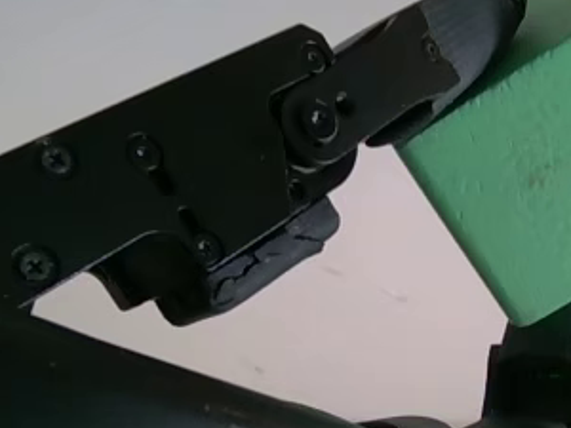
distance the surface at (318, 318) to the surface at (391, 396): 12.7cm
farthest of the surface at (19, 42) and the surface at (318, 318): the surface at (318, 318)
the surface at (18, 19) vs the surface at (391, 396) closest: the surface at (18, 19)
the surface at (440, 373) rearward offset from the surface at (421, 240): 12.3cm
the surface at (440, 373)–the surface at (421, 240) distance: 16.3cm
lens-to-surface at (461, 301) distance: 44.7cm
